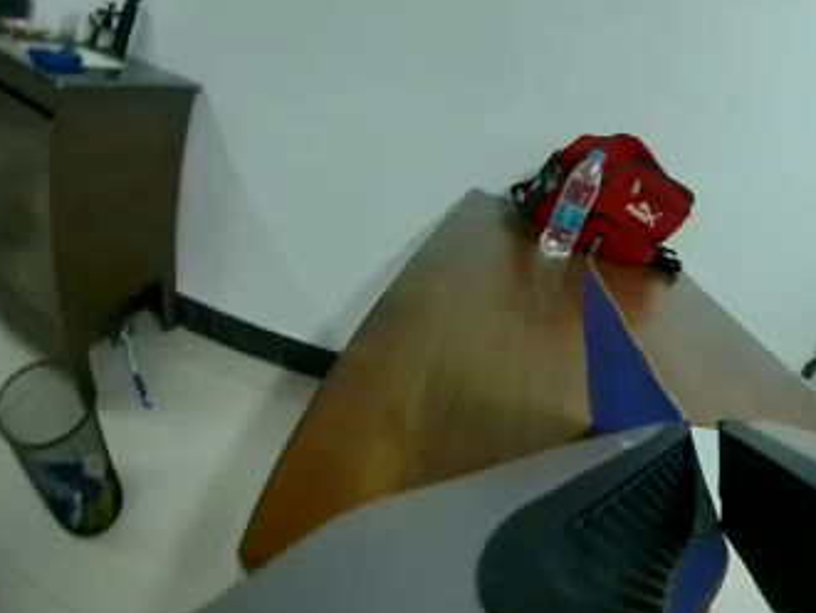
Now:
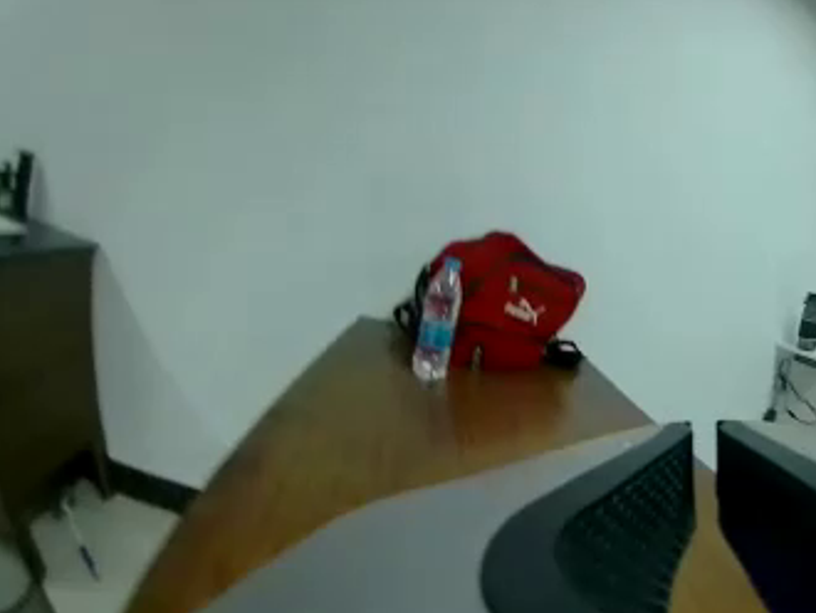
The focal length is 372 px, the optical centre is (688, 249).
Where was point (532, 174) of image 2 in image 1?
[664, 86]
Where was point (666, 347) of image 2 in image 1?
[744, 277]
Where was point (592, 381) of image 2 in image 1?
[686, 291]
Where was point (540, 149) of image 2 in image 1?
[676, 64]
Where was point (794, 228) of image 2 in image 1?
out of view
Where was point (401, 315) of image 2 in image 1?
[518, 193]
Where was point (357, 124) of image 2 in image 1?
[503, 4]
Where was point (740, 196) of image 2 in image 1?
out of view
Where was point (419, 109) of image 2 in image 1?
[567, 1]
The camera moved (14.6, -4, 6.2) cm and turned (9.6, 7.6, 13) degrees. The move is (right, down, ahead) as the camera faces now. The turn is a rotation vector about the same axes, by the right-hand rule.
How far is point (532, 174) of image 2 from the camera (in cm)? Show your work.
Same point in image 1: (664, 86)
Lens distortion: too large to triangulate
Depth ≈ 97.8 cm
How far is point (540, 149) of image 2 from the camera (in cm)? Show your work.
Same point in image 1: (676, 64)
Lens distortion: too large to triangulate
Depth ≈ 98.4 cm
